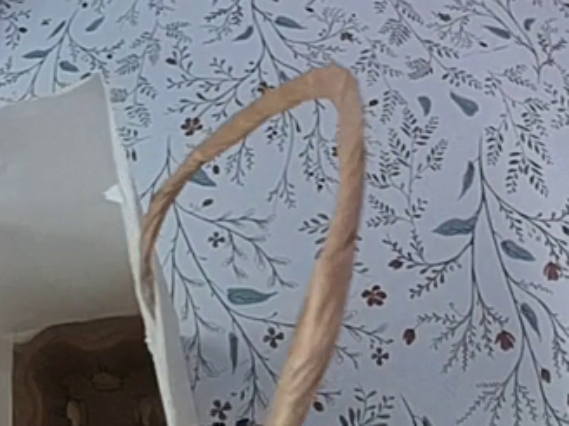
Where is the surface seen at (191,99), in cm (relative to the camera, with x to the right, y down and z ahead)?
(-8.1, -9.9, 50.7)

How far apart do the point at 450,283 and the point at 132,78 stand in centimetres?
32.7

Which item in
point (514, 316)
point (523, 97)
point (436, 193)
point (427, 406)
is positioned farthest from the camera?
point (523, 97)

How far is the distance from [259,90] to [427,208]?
0.18 m

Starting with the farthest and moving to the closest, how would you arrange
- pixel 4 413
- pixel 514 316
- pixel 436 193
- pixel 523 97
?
pixel 523 97 → pixel 436 193 → pixel 514 316 → pixel 4 413

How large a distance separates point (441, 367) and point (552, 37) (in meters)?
0.39

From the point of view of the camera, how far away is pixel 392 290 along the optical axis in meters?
0.43

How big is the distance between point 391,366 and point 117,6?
1.430 feet

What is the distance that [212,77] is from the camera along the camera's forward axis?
0.52 metres

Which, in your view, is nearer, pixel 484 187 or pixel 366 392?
pixel 366 392

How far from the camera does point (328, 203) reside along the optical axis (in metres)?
0.46

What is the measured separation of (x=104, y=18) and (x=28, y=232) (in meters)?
0.40

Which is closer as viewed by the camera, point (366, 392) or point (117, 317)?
point (117, 317)

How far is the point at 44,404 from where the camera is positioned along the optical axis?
0.34 metres

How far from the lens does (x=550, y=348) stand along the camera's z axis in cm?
41.1

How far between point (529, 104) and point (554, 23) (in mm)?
139

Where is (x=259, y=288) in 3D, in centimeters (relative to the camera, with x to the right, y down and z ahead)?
(-1.8, 5.4, 42.6)

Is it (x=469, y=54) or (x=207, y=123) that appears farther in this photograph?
(x=469, y=54)

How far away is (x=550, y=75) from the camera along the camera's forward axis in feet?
1.80

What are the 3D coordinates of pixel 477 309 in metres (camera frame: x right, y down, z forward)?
(0.145, 0.074, 0.426)

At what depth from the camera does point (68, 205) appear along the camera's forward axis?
212mm

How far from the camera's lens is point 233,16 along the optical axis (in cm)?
56.3

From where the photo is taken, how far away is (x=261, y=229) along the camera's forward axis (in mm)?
449
